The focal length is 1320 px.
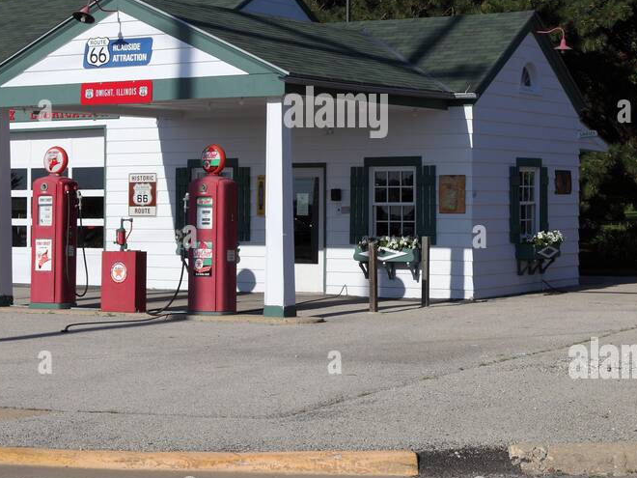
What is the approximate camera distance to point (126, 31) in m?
19.5

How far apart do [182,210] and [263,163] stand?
1775 mm

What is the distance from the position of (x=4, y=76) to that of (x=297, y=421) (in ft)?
39.0

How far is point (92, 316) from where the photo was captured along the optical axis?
19.3 metres

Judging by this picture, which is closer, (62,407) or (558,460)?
(558,460)

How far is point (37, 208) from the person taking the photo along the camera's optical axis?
65.7 ft

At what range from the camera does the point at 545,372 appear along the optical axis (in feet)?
41.5

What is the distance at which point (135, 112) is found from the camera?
23.5 metres

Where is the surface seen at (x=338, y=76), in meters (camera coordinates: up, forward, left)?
(2.34, 18.87, -0.29)

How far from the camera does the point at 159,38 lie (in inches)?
753

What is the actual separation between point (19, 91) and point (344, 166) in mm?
5671

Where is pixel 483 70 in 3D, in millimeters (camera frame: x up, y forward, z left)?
(2821, 21958, -2768)

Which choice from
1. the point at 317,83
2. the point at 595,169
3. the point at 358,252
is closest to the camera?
the point at 317,83

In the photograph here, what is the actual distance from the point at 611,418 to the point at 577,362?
3.17 meters

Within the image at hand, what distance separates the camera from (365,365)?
13.6 metres

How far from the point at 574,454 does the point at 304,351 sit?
20.5ft

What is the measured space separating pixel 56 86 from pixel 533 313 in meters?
7.95

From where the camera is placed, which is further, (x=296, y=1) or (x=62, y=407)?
(x=296, y=1)

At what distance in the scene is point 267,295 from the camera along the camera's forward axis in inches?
727

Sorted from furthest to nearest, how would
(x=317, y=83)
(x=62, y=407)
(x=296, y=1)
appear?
(x=296, y=1)
(x=317, y=83)
(x=62, y=407)

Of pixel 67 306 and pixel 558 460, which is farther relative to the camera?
pixel 67 306

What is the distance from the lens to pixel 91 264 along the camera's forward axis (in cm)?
2500

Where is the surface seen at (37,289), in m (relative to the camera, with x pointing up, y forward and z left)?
(-0.76, 20.07, 4.26)
